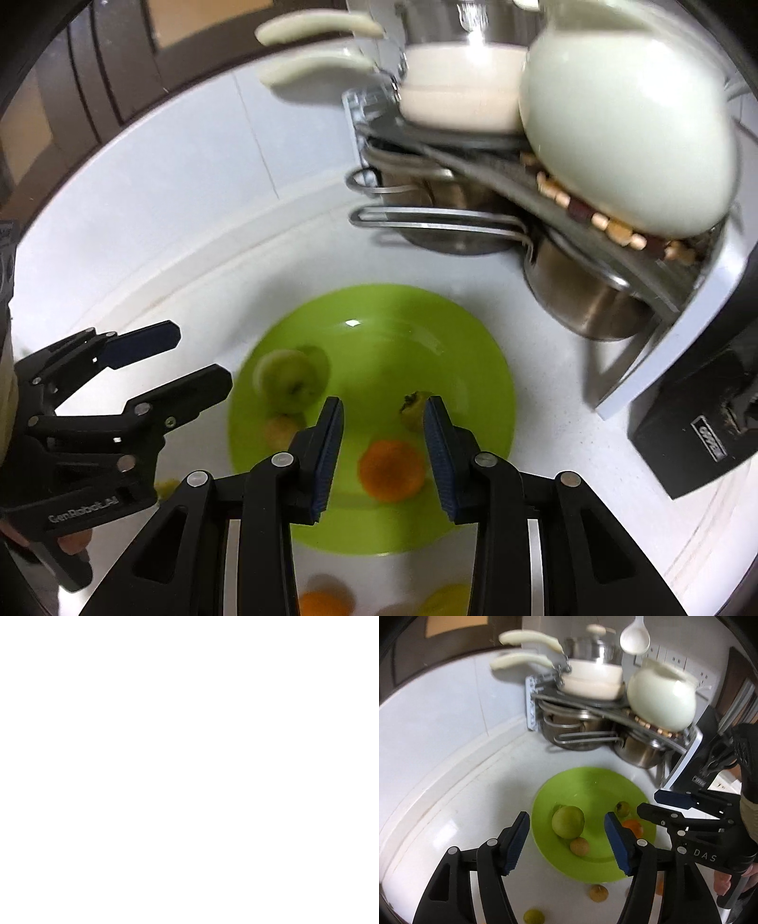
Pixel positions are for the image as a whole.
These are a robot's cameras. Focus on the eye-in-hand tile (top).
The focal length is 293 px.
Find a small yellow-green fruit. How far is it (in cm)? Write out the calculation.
Location: (413, 407)
Edges: (408, 429), (419, 391)
Size in pixels = √((419 − 408)² + (429 − 391)²) = 40 px
Actual size ≈ 2.6 cm
Depth = focal length × actual size ÷ size in pixels = 293 × 2.6 ÷ 40 = 19.0 cm
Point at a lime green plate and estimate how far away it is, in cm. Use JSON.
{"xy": [426, 331], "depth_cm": 24.0}
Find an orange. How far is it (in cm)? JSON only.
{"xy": [391, 470], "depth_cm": 15.1}
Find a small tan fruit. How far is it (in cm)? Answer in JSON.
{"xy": [280, 429], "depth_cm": 18.7}
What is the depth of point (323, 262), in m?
0.333
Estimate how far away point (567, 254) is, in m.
0.184
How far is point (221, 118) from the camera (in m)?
0.246
